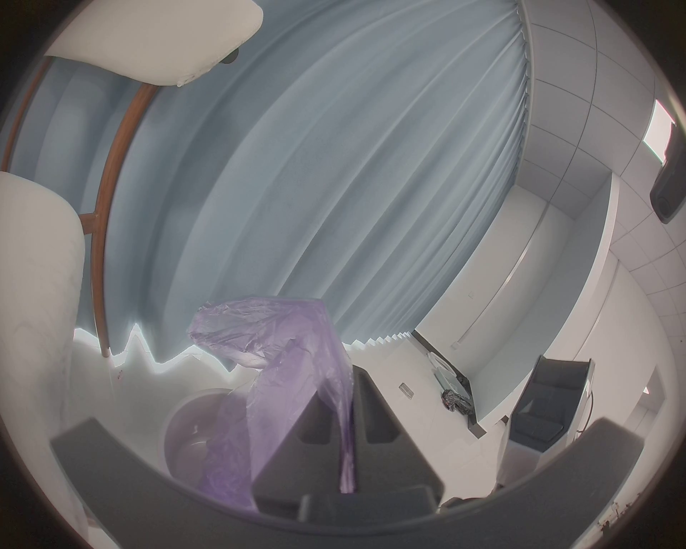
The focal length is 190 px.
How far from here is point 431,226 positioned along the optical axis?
2.838 ft

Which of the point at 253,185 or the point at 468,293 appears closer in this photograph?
the point at 253,185

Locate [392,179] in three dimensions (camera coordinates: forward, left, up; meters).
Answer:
(0.493, -0.146, 0.279)

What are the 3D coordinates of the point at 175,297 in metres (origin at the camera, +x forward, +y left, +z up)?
(0.295, 0.342, -0.046)

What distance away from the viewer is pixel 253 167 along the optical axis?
0.28 metres

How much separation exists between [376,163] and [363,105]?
17.1cm

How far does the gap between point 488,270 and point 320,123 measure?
8.810 ft

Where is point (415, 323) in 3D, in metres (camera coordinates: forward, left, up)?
(2.167, -0.901, -0.601)

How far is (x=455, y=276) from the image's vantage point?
2.15m

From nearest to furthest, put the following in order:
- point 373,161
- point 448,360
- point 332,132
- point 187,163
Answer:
point 187,163 → point 332,132 → point 373,161 → point 448,360

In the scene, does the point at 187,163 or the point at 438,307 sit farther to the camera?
the point at 438,307

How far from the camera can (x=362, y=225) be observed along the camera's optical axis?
0.52m

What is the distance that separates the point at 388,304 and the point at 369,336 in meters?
0.30

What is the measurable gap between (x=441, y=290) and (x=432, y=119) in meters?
1.93

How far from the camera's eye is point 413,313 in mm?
1713

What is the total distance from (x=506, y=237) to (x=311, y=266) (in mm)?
2825

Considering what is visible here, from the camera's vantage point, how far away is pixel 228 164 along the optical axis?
23.5 centimetres

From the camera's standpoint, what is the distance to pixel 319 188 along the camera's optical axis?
376mm

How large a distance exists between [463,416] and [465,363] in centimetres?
104.8

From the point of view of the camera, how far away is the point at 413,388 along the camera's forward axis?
115.0 cm

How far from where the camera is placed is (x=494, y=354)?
1.87 m

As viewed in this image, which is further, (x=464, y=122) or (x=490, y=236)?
(x=490, y=236)

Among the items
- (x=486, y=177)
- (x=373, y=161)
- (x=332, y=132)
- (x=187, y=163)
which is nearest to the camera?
(x=187, y=163)
